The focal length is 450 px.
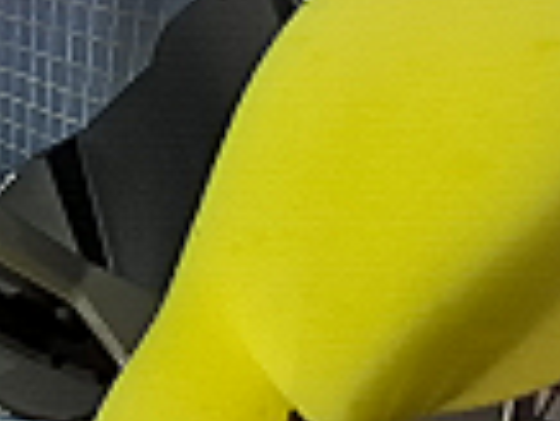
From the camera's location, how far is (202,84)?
385 mm

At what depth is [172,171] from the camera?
0.433 metres

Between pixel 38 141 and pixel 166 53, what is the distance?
2.062 feet

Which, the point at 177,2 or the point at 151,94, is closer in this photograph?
the point at 151,94

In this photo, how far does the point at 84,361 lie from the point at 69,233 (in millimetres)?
230

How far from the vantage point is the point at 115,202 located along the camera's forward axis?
492mm

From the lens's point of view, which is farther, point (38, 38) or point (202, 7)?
point (38, 38)

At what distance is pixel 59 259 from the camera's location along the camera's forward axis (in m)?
0.291

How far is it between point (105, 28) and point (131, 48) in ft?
0.220

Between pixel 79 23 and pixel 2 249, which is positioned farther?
pixel 79 23

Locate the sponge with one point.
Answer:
[439, 213]

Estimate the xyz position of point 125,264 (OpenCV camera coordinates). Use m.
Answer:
(-0.170, 0.060, 0.484)

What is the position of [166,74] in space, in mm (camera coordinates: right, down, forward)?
(-105, -125, 413)

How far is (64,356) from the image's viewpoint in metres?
0.284

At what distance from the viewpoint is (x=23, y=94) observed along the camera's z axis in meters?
0.891

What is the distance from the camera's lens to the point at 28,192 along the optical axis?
513 millimetres

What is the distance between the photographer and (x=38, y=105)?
0.875 m

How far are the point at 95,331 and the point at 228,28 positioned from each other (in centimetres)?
25.0
